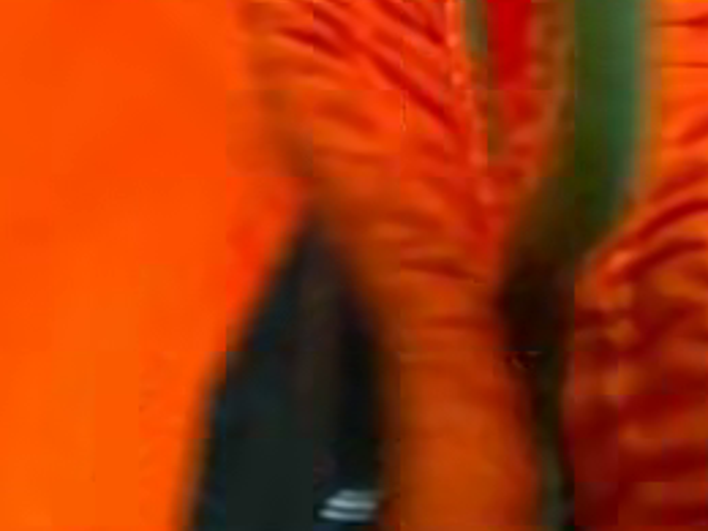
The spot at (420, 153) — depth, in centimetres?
8.1
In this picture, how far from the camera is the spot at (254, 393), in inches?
2.9
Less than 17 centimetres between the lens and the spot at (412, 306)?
Yes.
